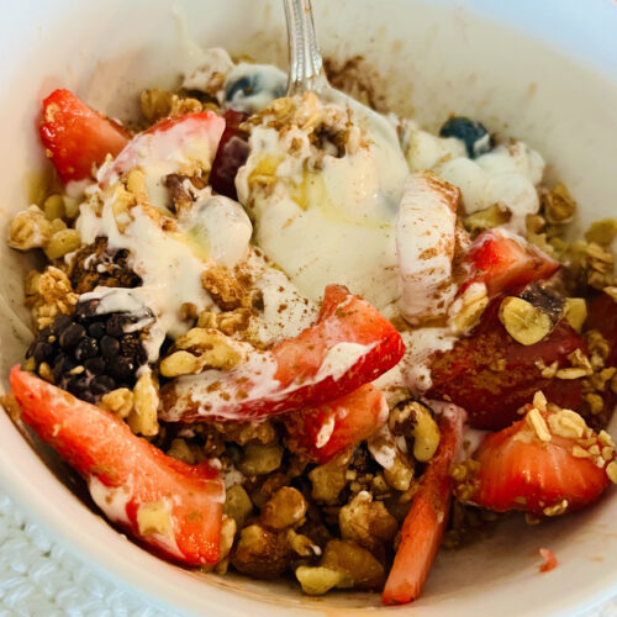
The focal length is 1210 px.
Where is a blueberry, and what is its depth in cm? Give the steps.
Location: (468, 135)
Edge pixels: (446, 122), (491, 148)
Size in pixels = √((491 − 446)² + (148 − 122)²) = 52 px
True size ≈ 1.2 cm
Distance from the camera = focal length × true size ÷ size in pixels = 1210 × 1.2 ÷ 52 = 27.9 cm
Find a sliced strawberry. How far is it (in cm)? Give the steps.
Location: (295, 367)
Edge pixels: (164, 418), (394, 327)
Size in pixels = √((394 − 164)² + (418 − 327)²) = 247 px
True size ≈ 4.3 cm
Distance from the camera = focal length × true size ÷ size in pixels = 1210 × 4.3 ÷ 247 = 21.1 cm
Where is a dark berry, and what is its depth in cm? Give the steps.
Location: (251, 90)
Edge pixels: (225, 96), (285, 84)
Size in pixels = √((285 − 225)² + (96 − 84)²) = 61 px
True size ≈ 1.4 cm
Distance from the camera = focal length × true size ÷ size in pixels = 1210 × 1.4 ÷ 61 = 27.8 cm
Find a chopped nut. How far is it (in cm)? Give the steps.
Location: (144, 406)
Edge pixels: (143, 434), (148, 372)
Size in pixels = √((148 − 143)² + (434 − 372)²) = 62 px
True size ≈ 1.1 cm
Distance from the camera = focal length × true size ÷ size in pixels = 1210 × 1.1 ÷ 62 = 21.5 cm
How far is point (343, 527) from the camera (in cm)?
21.7
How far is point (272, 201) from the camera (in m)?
0.24
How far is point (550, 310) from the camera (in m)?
0.23
